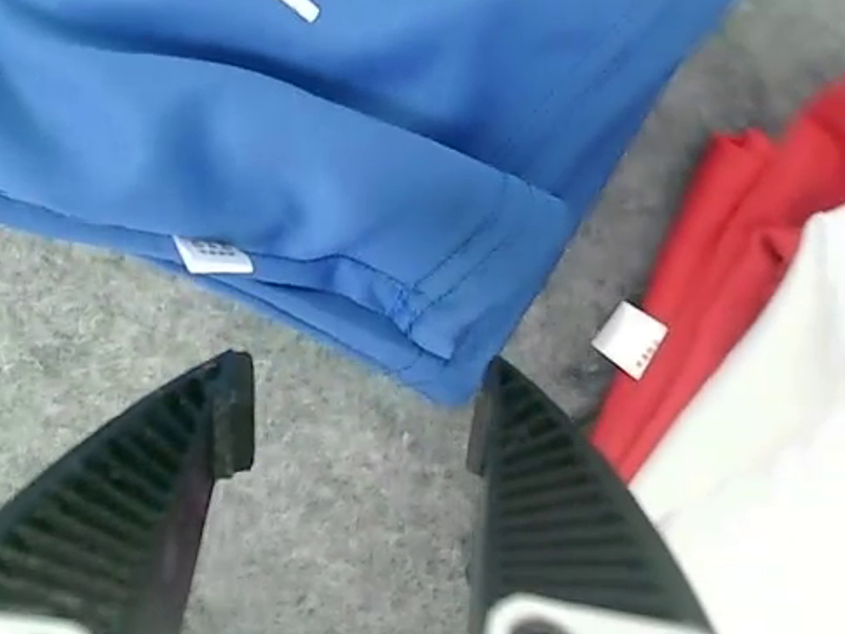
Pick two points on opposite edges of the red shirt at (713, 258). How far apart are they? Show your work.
True size ≈ 3.0 cm
Edges: (671, 225), (767, 300)
Apparent size = √((767 − 671)² + (300 − 225)²) = 122 px
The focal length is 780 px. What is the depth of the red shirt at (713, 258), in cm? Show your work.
Distance = focal length × true size / apparent size = 780 × 3.0 / 122 = 19.2 cm
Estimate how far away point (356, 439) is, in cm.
22.1
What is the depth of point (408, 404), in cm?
21.9
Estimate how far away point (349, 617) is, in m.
0.24
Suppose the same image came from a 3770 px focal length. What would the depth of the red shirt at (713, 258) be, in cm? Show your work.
Distance = focal length × true size / apparent size = 3770 × 3.0 / 122 = 92.7 cm
